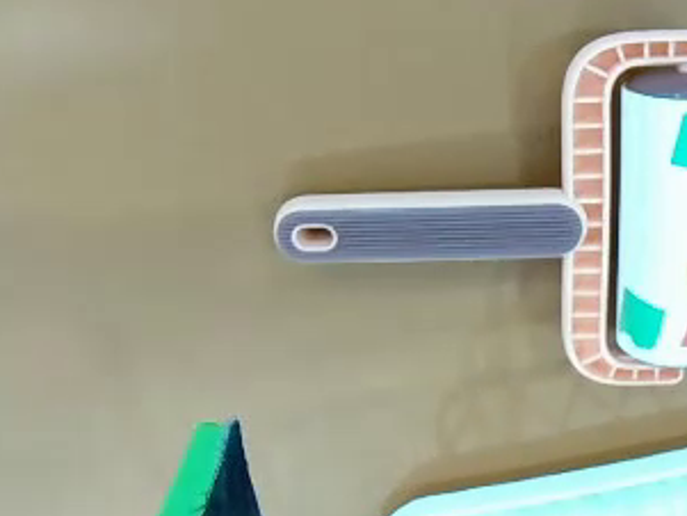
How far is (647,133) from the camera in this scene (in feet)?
0.835

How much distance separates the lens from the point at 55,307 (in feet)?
1.122

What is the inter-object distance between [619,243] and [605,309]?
1.23 inches

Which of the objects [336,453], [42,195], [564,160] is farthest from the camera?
[336,453]

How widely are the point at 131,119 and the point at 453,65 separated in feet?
0.403

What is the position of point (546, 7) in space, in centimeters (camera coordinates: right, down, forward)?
(7.1, -8.9, 28.0)

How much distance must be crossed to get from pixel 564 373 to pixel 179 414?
0.548 feet

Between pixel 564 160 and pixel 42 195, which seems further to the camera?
pixel 42 195

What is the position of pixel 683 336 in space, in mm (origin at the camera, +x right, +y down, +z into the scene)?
(120, 29, 276)

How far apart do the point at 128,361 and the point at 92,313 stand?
26 mm

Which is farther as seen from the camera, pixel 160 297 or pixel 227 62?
pixel 160 297

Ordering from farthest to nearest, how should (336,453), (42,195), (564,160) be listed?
(336,453)
(42,195)
(564,160)

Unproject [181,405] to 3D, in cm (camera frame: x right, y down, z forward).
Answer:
(-7.2, 6.4, 35.5)

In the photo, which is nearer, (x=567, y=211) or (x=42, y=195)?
(x=567, y=211)

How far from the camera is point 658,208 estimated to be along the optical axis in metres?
0.262

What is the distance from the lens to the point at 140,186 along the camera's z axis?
0.317 meters

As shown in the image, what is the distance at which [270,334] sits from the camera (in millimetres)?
338

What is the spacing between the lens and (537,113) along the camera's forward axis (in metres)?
0.295

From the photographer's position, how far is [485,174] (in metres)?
0.306

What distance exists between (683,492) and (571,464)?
5.4cm

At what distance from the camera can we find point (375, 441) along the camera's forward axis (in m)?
0.354

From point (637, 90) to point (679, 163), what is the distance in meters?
0.028

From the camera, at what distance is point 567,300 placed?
0.307 meters
